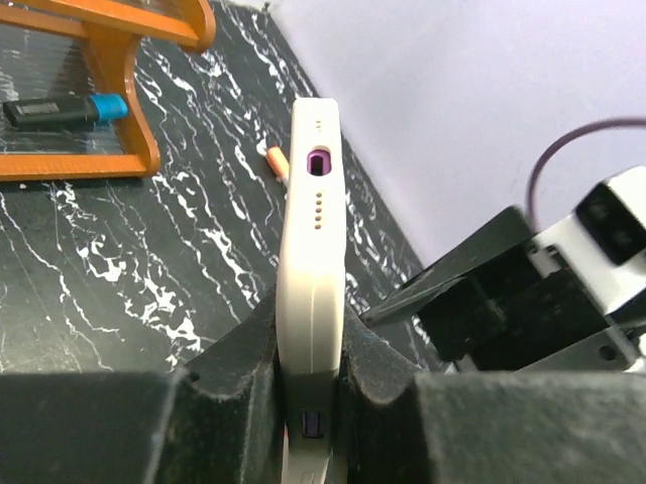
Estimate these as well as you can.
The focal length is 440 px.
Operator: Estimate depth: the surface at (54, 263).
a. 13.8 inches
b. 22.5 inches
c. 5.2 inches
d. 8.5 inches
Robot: a
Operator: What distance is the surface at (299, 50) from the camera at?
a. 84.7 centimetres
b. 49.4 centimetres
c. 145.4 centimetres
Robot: a
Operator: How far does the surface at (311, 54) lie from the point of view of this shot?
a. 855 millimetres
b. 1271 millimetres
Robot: a
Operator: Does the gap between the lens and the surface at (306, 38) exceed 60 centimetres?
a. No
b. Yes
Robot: b
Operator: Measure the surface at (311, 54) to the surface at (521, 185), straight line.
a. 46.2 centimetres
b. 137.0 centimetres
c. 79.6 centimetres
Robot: a
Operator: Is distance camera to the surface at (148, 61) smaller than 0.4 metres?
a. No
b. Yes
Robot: a
